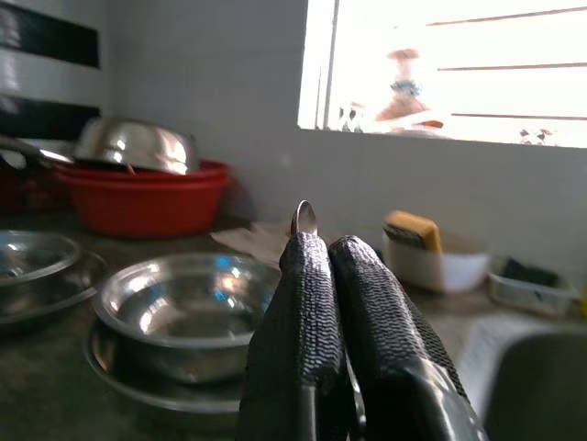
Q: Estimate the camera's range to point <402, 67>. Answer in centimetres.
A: 81.6
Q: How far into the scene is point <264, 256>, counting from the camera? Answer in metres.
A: 0.524
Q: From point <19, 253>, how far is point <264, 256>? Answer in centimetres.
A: 28.0
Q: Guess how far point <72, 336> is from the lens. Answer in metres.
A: 0.293
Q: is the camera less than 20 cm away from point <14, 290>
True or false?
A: False
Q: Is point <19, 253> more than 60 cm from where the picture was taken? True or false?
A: False
